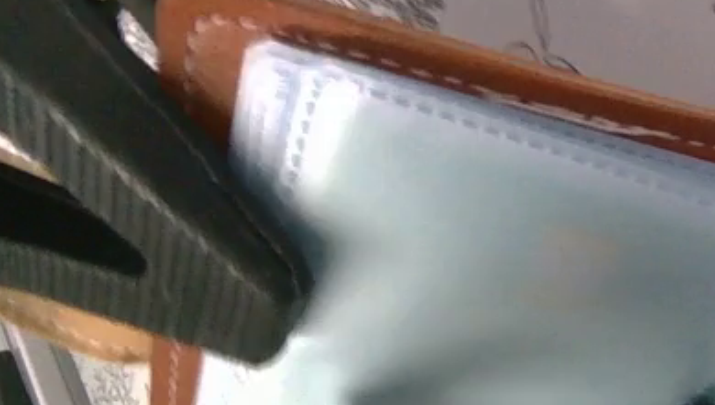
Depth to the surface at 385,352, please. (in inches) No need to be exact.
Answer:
about 4 inches
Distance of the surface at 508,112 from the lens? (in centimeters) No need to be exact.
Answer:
about 7 centimeters
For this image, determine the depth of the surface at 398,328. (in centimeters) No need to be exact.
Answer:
about 9 centimeters
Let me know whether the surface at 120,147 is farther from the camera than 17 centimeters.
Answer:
no
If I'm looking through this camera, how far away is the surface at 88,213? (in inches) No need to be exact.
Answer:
about 4 inches
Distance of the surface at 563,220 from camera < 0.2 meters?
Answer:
yes
